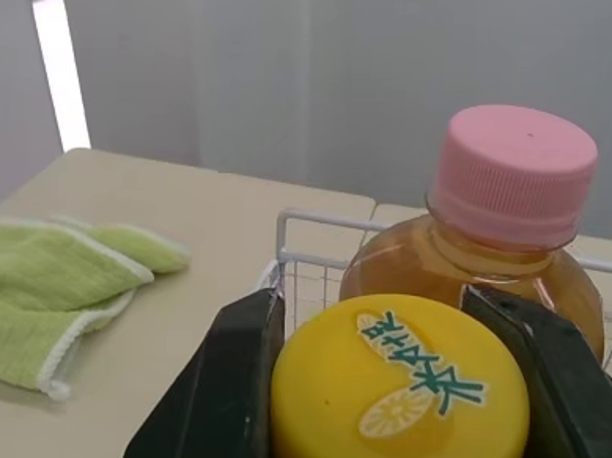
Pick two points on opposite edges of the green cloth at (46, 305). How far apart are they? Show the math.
Physical size ≈ 13.4 cm
Endpoints: (17, 386), (75, 226)
Size in pixels = sqrt((75 - 17)^2 + (386 - 226)^2) = 170 px
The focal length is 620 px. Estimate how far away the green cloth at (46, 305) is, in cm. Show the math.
Depth = focal length * physical size / size in pixels = 620 * 13.4 / 170 = 48.9 cm
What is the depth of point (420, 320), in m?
0.079
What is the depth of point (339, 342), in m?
0.076
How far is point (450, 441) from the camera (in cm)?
6.4
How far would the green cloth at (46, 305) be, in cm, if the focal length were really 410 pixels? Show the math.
Depth = focal length * physical size / size in pixels = 410 * 13.4 / 170 = 32.3 cm
